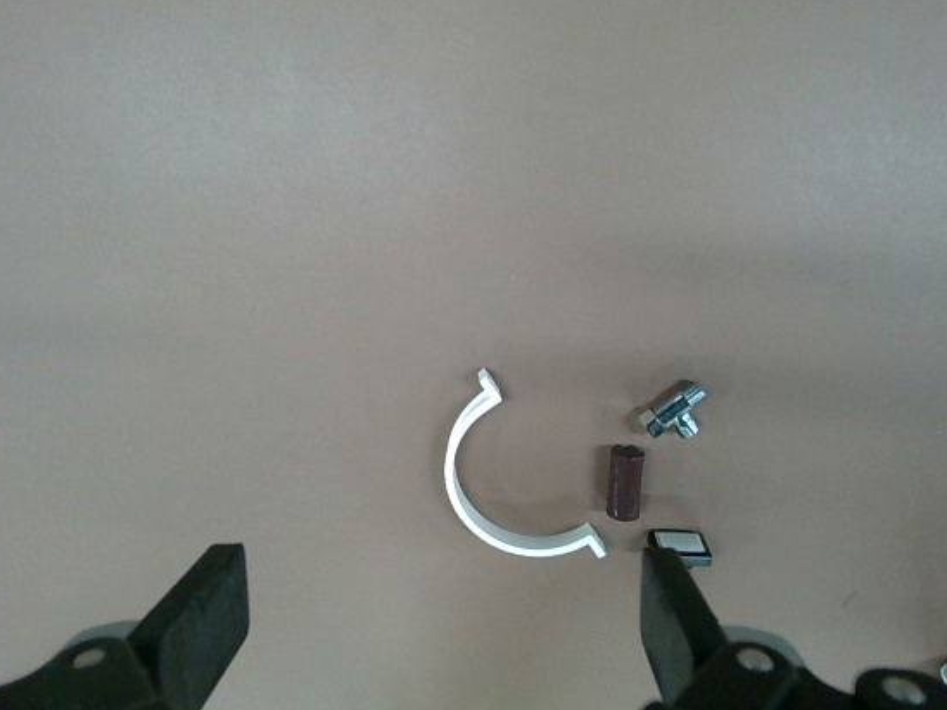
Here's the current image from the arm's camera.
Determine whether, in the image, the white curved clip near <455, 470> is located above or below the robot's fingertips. Above.
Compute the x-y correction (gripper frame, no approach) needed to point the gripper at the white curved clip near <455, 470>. 1.8 cm to the left, then 10.1 cm down.
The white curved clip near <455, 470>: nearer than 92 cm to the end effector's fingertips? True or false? True.
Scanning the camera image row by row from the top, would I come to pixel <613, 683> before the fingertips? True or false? False.
